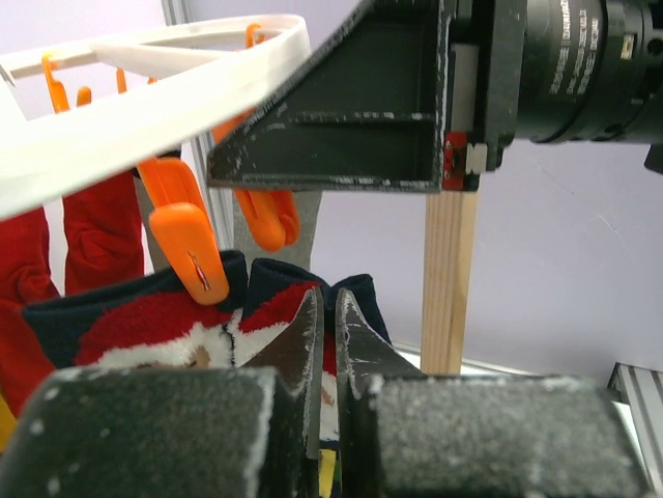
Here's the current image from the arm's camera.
From where the camera stands, is the spot at (x=332, y=443) or the spot at (x=162, y=303) closer? -> spot at (x=332, y=443)
Taking 290 mm as the threshold, is the spot at (x=177, y=337) beyond it from the camera? -> No.
Camera-to-spot at (x=177, y=259) range? Give it in mm. Leave out the unit. -> 150
What distance separates the spot at (x=177, y=259) from the spot at (x=400, y=184)? Give it in mm. Leave out the unit. -> 87
What's the depth of the spot at (x=305, y=299) in this frame? Give it in mm. Leave out the unit. -> 134
Guess how far the spot at (x=492, y=114) is from the lens. Give it in mm. Leave out the unit. -> 130
